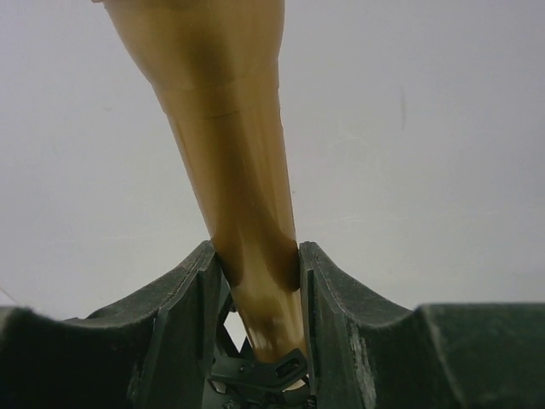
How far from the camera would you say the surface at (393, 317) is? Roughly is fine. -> Looks like 67 mm.
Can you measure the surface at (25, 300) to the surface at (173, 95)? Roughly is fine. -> approx 665 mm
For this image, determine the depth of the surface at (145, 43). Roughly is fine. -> I'd say 79 mm.
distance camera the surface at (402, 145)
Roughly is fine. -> Close to 226 mm.
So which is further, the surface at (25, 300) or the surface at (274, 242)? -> The surface at (25, 300) lies farther out.
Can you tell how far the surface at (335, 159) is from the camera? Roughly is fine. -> I'd estimate 248 mm.
